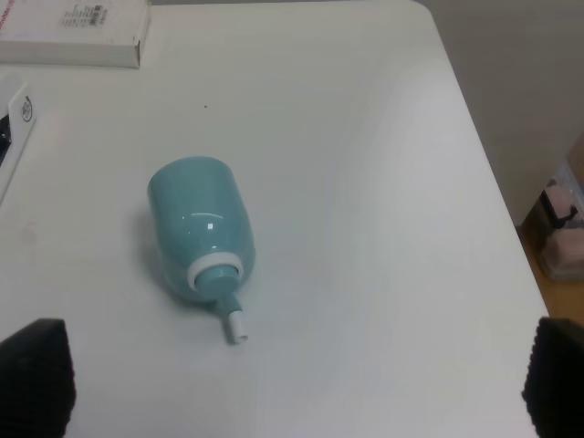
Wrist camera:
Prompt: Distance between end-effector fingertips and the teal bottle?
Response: 23.1 cm.

